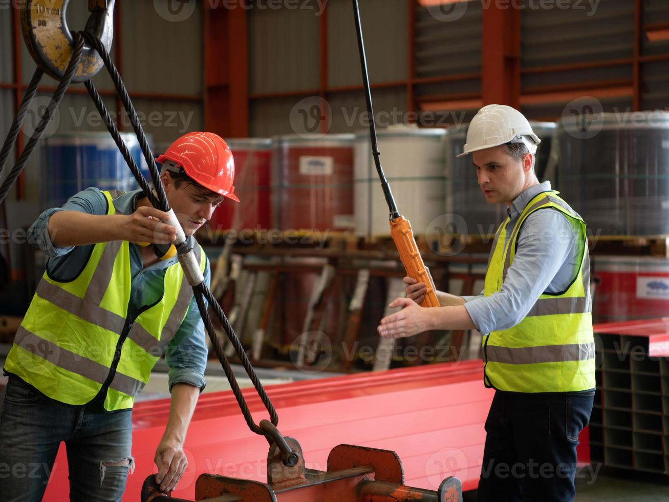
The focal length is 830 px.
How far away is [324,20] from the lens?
1327 cm

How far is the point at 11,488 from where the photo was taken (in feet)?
6.84

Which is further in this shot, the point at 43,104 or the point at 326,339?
the point at 43,104

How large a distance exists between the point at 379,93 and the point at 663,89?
4384mm

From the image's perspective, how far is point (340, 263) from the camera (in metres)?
8.55

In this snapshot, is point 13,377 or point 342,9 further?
point 342,9

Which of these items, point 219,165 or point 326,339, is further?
point 326,339

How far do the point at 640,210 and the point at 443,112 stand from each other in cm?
567

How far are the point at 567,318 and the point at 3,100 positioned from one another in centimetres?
1179

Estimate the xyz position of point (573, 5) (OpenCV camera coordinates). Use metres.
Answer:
(3.09, -3.17, 10.75)

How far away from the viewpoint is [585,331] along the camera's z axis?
261 centimetres

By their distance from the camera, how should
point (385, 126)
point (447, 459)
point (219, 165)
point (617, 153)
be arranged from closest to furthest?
point (219, 165) < point (447, 459) < point (617, 153) < point (385, 126)

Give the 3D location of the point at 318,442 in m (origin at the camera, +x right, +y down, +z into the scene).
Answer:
(-0.08, 0.92, 4.02)

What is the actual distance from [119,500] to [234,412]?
1.49m

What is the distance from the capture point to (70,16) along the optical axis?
40.5 feet

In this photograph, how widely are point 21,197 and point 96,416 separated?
37.4ft

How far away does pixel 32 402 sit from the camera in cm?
214

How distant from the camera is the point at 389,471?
2049 millimetres

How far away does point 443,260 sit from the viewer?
773 cm

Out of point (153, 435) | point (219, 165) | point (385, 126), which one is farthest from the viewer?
point (385, 126)

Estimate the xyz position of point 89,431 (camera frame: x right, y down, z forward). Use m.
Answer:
(-0.65, 0.48, 2.23)

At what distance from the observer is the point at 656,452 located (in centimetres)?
511

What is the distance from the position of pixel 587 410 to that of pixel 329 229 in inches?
230
